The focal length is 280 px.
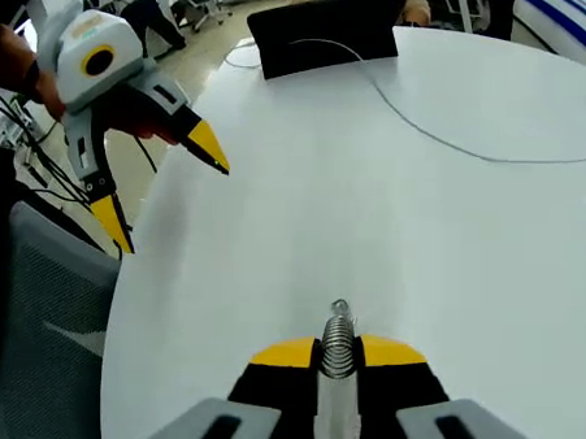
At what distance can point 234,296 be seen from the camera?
0.238 meters

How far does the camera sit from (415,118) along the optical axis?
295 mm

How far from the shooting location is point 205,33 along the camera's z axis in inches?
107.94

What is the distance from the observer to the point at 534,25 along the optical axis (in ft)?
4.876

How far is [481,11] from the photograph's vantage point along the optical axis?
1222 mm

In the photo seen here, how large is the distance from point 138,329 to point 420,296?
0.279 meters

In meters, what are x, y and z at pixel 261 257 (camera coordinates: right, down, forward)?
(-0.029, 0.035, 0.251)

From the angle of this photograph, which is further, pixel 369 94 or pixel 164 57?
pixel 164 57

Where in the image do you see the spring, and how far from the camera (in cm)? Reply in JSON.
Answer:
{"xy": [337, 335], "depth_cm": 11.5}

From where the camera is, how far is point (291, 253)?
246 mm

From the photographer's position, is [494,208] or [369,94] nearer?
[494,208]

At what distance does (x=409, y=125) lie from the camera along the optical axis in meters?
0.292

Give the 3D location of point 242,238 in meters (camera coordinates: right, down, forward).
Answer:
(-0.050, 0.019, 0.266)

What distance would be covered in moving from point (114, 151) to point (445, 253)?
2.376 m

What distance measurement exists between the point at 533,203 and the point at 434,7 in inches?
77.36

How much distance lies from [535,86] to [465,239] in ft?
1.189

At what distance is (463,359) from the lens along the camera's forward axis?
6.48 inches

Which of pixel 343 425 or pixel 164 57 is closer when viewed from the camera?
pixel 343 425
